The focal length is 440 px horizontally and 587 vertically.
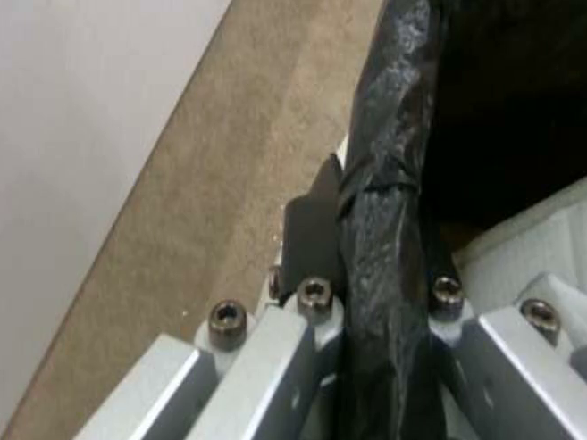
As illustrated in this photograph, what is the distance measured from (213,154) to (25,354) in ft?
0.920

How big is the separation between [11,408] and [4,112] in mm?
241

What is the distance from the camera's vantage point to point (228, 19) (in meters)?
0.715

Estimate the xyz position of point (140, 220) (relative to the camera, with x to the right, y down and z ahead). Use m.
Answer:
(-0.194, -0.001, 0.568)

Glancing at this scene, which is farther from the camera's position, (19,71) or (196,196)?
(196,196)

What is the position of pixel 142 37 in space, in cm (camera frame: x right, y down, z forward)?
(-17.8, -16.2, 51.8)

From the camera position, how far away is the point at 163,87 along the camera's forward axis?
59.4cm

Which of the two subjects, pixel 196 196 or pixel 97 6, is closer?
pixel 97 6

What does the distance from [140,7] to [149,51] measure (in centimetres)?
5.0

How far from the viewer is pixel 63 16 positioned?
0.393m

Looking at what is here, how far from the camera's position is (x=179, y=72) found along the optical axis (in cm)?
61.8

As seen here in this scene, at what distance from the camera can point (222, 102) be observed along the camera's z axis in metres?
0.650

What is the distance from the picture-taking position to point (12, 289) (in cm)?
43.2

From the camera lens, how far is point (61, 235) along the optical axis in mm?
478

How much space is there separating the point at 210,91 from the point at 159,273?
22.7 centimetres

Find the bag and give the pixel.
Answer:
(383, 244)

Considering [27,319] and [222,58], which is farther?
[222,58]

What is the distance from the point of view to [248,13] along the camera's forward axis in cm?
72.4
